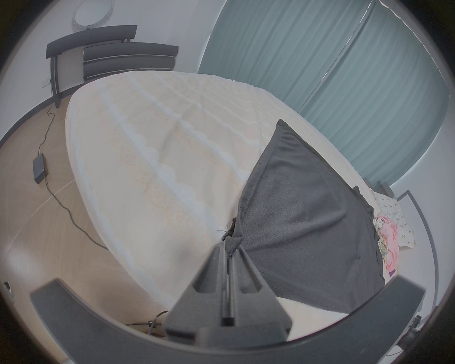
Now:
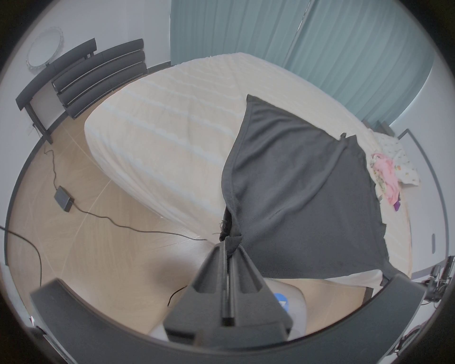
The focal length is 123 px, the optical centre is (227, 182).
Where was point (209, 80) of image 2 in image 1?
[225, 97]
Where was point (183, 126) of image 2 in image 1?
[163, 131]
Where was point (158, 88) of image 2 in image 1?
[163, 84]
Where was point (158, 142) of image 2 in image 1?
[115, 143]
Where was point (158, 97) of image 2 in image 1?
[157, 91]
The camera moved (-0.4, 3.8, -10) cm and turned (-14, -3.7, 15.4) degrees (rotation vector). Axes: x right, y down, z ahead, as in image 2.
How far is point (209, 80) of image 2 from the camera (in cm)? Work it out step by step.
Match in image 1: (225, 97)
Lens distortion: too large to triangulate
Depth by eye ≈ 37.2 cm
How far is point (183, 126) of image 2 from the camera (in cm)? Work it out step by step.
Match in image 1: (163, 131)
Lens distortion: too large to triangulate
Depth by eye ≈ 23.4 cm
